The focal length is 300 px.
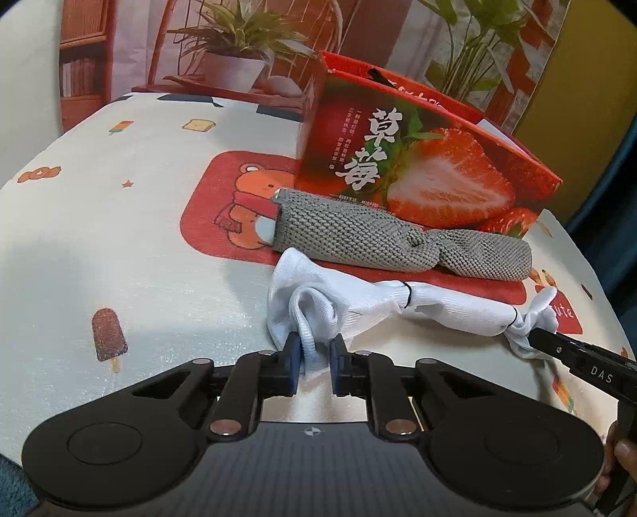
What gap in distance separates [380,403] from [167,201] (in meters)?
0.23

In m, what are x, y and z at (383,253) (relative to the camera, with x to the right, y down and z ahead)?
(0.051, -0.009, 0.213)

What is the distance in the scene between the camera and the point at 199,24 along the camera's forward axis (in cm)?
42.4

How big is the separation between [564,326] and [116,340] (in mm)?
436

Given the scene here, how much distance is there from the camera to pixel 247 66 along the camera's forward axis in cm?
51.0

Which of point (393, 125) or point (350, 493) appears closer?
point (350, 493)

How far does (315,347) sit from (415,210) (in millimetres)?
207

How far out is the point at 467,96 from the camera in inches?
21.02

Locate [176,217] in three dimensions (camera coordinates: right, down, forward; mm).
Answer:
(-108, -39, 217)

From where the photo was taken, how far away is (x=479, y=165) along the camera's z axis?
0.24 meters

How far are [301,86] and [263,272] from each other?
526 millimetres

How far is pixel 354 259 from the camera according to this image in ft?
0.70

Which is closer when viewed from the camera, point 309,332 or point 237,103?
point 309,332

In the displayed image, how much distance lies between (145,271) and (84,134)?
0.28m

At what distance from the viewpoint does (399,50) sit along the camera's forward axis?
1.572 feet

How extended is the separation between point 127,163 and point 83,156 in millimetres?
71

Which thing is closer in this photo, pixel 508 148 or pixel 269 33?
pixel 508 148

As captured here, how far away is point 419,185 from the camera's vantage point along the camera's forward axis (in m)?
0.26

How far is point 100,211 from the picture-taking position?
19.8 centimetres

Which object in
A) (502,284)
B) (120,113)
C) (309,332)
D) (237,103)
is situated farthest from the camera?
(237,103)

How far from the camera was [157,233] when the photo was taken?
20.0 centimetres

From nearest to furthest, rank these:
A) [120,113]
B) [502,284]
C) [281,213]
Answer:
[281,213], [502,284], [120,113]

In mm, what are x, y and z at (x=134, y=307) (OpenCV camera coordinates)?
(-107, 25, 155)
